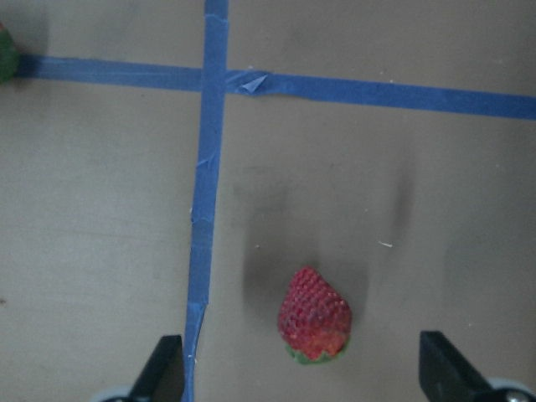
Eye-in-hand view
The planar move that aligns the end effector with the strawberry at <315, 316> is 0.6 cm to the right and 1.2 cm up.
